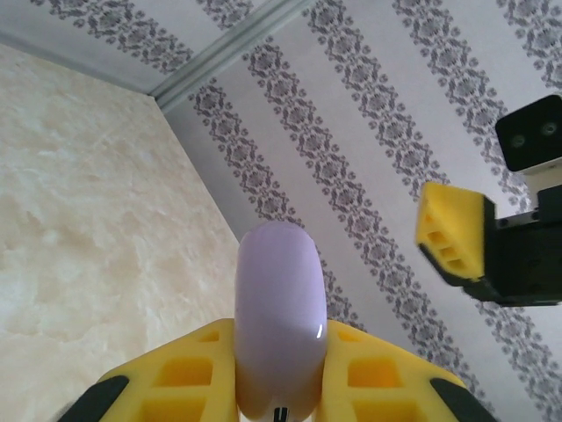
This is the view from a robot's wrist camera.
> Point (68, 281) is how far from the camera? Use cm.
27.3 cm.
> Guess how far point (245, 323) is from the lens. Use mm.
70 mm.
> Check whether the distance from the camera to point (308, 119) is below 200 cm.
Yep.
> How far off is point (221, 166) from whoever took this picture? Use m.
0.693 m.
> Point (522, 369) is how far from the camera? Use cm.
62.1 cm.
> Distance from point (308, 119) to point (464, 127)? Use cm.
27.3 cm.
